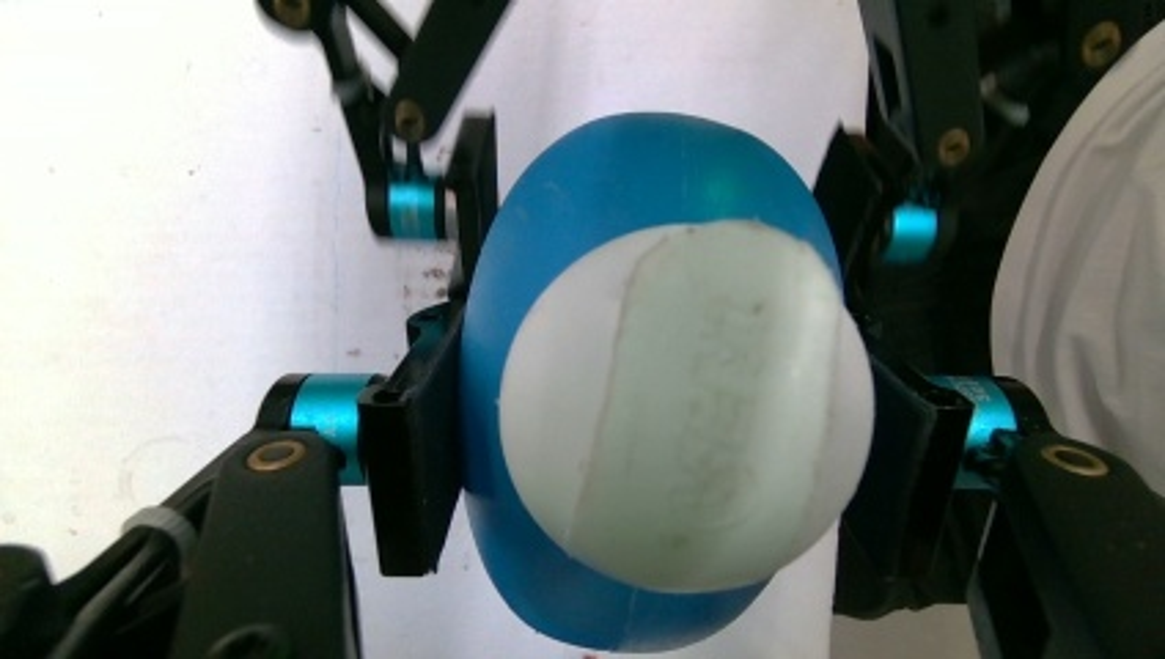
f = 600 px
1. Jaw opening for the white cap @ (x=682, y=405), in millimetres? Answer in a sentence.
That'd be about 43 millimetres.
2. distance from camera to the white cap @ (x=682, y=405), in millimetres? Tell me briefly.
About 62 millimetres from the camera.
